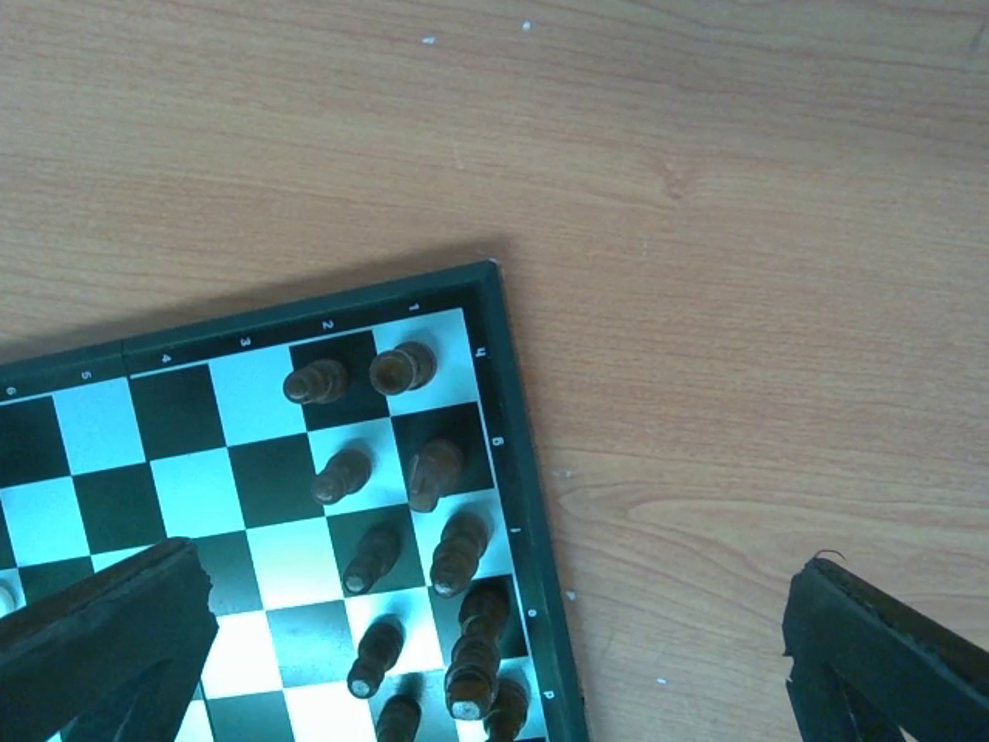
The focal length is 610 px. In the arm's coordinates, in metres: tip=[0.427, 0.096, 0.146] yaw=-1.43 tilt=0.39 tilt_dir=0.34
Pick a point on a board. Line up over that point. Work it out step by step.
Board: at (139, 441)
Going straight down, the gripper lands at: (532, 446)
Offset right in the picture ≈ -0.145 m
Offset up in the picture ≈ -0.002 m
Picture right, in the arm's axes = (cos(yaw), sin(yaw)) = (cos(-1.43), sin(-1.43)) = (0.140, -0.990)
Picture up, in the arm's axes = (-sin(yaw), cos(yaw)) = (0.990, 0.140)
Move = offset right × picture right + offset up × picture up = -0.145 × (0.140, -0.990) + (-0.002) × (0.990, 0.140) = (-0.022, 0.143) m
New position = tip + move = (0.427, 0.096) + (-0.022, 0.143) = (0.405, 0.239) m
Length of the move = √((-0.022)² + 0.143²) = 0.145 m
Lined up before moving (within 0.02 m)? 0.145 ≥ 0.02, so no
